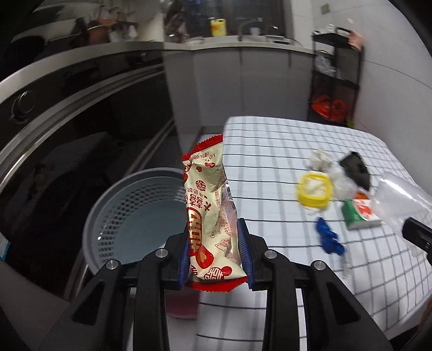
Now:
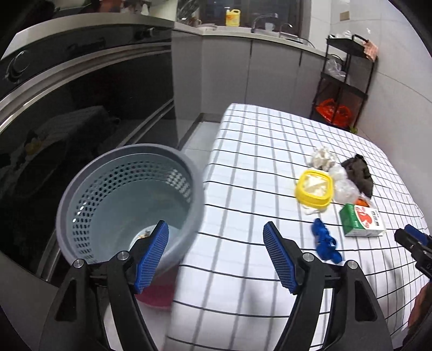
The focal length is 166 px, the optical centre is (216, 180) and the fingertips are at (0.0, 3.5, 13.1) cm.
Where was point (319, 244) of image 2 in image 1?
[322, 240]
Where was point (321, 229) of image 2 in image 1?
[321, 226]
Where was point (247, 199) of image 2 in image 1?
[255, 209]
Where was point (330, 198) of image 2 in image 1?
[330, 197]
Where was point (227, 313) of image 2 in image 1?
[248, 308]
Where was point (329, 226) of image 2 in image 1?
[331, 222]
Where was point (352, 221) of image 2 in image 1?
[352, 215]
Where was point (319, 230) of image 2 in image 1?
[321, 228]
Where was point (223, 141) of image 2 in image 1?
[227, 157]
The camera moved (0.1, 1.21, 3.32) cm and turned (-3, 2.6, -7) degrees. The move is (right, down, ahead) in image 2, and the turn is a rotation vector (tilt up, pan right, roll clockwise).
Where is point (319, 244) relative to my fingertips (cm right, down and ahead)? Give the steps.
Match in image 1: (322, 240)
Lens distortion: too large to triangulate
Depth by eye ≈ 18.5 cm
Right of the camera ≈ 14.3 cm
Down from the camera ≈ 8.8 cm
Offset = (right, down, depth) − fingertips = (14.3, 8.8, 18.5) − (0.0, 3.5, 13.1) = (14.3, 5.3, 5.4) cm
Is that point where the fingertips would close? no
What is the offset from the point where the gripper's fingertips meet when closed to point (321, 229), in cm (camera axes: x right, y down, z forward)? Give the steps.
Match in image 1: (321, 226)
Lens distortion: too large to triangulate
Depth by eye ≈ 19.0 cm
Right of the camera ≈ 14.6 cm
Down from the camera ≈ 6.8 cm
Offset = (right, down, depth) − fingertips = (14.6, 6.8, 19.0) − (0.0, 3.5, 13.1) = (14.6, 3.3, 5.9) cm
Is that point where the fingertips would close? no
